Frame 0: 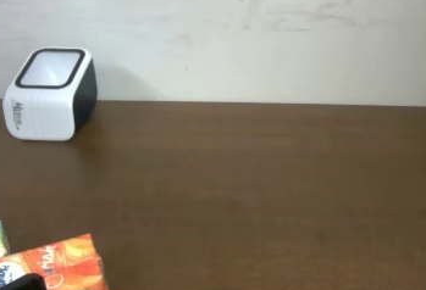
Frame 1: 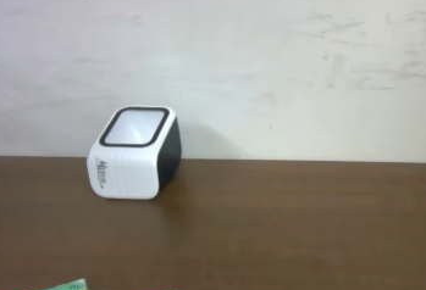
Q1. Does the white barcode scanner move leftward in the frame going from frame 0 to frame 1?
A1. no

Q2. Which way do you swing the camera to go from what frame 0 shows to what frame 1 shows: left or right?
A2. left

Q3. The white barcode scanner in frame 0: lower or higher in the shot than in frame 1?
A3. higher

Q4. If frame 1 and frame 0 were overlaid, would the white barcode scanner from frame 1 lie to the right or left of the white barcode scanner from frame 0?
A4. right

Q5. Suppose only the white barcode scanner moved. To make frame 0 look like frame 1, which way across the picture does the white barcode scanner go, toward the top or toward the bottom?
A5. toward the bottom

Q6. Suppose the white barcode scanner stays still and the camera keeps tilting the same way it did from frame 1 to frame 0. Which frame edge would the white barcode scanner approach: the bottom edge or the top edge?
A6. the top edge

